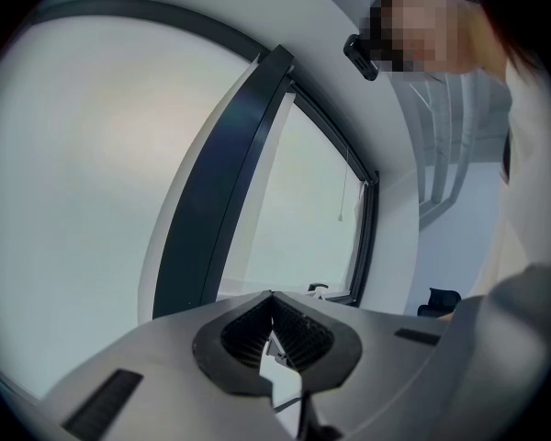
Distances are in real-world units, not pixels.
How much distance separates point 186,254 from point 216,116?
0.27 metres

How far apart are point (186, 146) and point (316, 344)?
1.201 feet

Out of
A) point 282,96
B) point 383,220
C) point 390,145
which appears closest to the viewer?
point 282,96

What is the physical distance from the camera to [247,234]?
37.4 cm

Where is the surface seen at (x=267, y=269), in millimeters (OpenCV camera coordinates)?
(-24, 154, 419)

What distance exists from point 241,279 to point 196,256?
197 mm

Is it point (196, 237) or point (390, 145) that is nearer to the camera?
point (196, 237)

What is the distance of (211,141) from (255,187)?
18.9cm

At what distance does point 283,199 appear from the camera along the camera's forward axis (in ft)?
1.47

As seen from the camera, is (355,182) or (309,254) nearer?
(309,254)

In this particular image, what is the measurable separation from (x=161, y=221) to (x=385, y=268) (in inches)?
38.61

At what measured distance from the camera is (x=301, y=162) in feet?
1.64

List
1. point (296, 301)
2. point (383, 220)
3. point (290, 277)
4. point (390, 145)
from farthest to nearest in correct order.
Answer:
1. point (383, 220)
2. point (390, 145)
3. point (290, 277)
4. point (296, 301)

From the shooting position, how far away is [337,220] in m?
0.66

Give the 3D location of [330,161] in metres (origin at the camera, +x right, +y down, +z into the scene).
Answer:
(0.265, -0.286, 0.618)

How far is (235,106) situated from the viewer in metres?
0.23

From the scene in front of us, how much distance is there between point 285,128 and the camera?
448mm

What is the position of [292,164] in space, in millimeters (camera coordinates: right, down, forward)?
(61, -198, 471)

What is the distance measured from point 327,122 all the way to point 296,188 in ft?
1.06

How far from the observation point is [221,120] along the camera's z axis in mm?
219

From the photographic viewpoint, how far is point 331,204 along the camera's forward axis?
0.62 metres

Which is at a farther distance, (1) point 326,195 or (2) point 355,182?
(2) point 355,182

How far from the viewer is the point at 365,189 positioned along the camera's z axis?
829 millimetres
